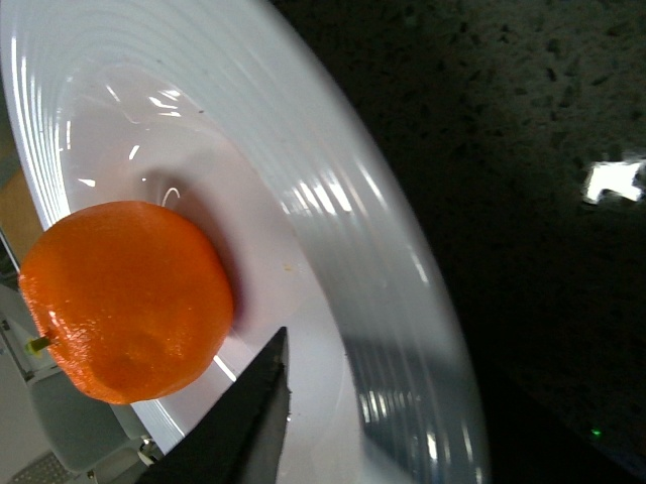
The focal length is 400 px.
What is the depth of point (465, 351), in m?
0.059
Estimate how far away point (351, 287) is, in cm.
6.7
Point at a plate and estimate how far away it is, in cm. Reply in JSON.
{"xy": [385, 367], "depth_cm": 6.9}
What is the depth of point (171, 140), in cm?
13.4
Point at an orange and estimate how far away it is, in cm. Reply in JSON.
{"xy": [124, 282], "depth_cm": 12.0}
